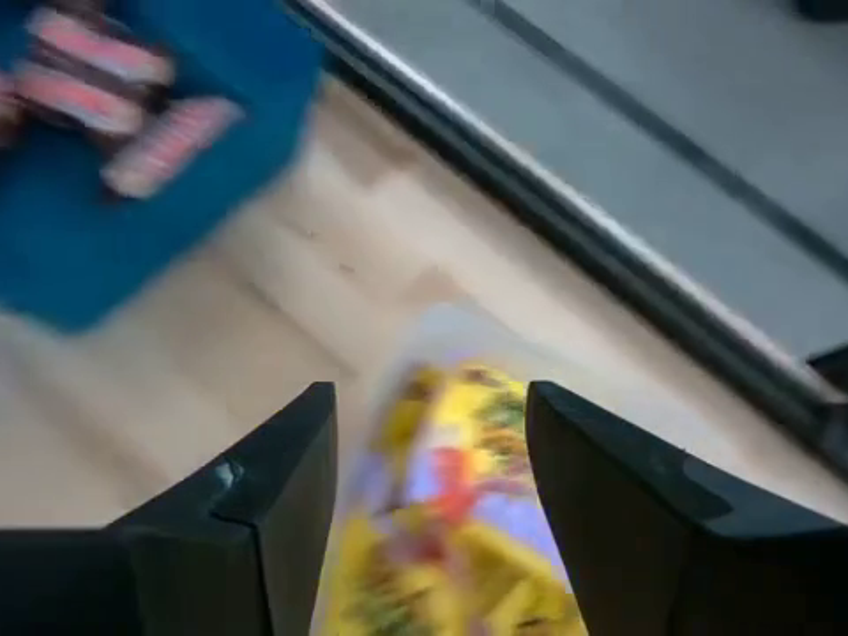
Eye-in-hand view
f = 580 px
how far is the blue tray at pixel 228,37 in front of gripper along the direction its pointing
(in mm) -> 262 millimetres
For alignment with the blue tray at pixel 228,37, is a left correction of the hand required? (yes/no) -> Yes
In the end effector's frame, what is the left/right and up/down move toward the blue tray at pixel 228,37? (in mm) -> Left 104 millimetres, then up 88 millimetres
